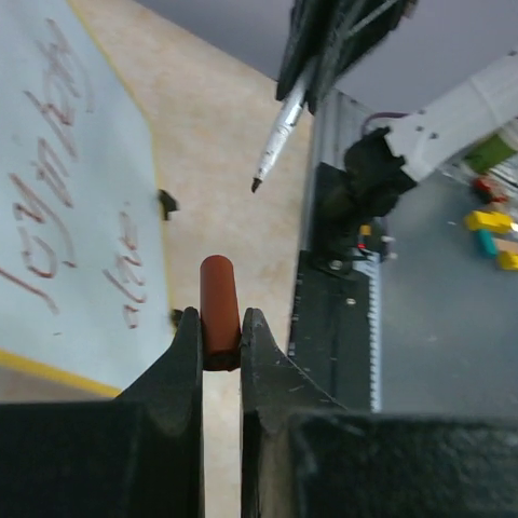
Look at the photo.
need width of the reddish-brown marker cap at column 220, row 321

It measures about 11 millimetres.

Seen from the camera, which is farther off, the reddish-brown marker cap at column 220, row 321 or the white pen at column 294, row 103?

The white pen is further.

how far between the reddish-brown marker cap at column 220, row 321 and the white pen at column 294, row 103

About 135 millimetres.

